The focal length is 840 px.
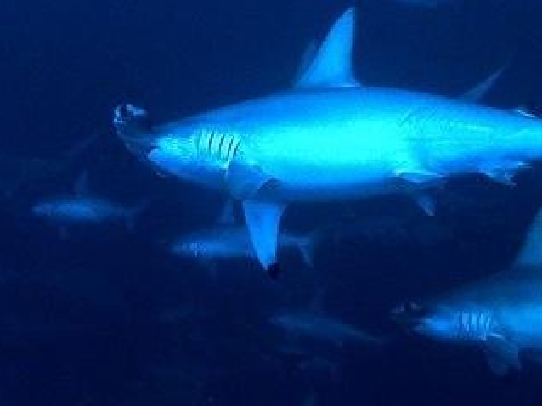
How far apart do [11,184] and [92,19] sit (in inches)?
1782

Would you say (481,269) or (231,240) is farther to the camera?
(481,269)

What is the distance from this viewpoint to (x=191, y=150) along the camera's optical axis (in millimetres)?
4403

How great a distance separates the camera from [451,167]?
427cm

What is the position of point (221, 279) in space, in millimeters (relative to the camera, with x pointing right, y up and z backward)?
(-946, -1464, -16109)

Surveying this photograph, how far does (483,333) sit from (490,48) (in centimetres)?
3470

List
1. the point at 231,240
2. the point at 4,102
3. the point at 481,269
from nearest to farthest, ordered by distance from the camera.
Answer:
the point at 231,240 < the point at 481,269 < the point at 4,102

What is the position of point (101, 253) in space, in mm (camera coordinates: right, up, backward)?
(-3982, -1190, -19661)

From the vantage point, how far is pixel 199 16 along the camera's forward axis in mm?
52846

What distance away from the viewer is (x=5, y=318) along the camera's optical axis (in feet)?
49.1

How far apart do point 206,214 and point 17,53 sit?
40.5 metres

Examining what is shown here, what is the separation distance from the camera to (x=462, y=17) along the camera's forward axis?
41566mm

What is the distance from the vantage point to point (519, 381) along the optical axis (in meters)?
15.3

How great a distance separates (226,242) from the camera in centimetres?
961

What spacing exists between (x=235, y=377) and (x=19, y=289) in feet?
15.9

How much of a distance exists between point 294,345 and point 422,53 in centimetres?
2888

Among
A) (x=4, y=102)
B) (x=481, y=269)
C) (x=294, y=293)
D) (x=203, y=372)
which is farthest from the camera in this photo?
(x=4, y=102)

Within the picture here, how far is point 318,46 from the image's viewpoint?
506 cm

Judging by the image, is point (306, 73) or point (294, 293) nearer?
point (306, 73)

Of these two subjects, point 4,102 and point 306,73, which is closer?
point 306,73

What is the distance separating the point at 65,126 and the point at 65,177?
769 inches

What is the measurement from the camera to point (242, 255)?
380 inches

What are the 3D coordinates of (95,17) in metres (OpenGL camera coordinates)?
(-11.74, 12.44, -56.01)
